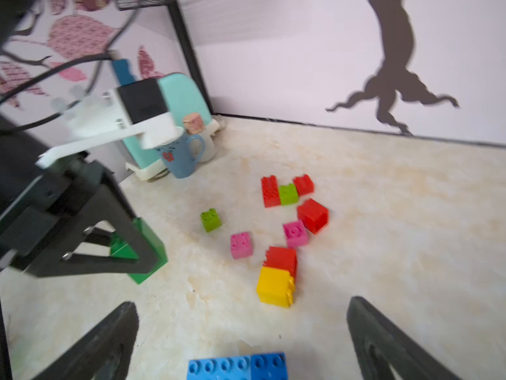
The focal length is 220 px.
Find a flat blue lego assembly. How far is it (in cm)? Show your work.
Pixel: (235, 370)
Edge pixels: (187, 371), (287, 371)
Size in pixels = 287 − 187 = 100 px
True size ≈ 9.4 cm
Distance = focal length × true size ÷ size in pixels = 220 × 9.4 ÷ 100 = 20.7 cm
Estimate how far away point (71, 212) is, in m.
0.146
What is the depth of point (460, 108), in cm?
42.4
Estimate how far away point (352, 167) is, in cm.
44.1
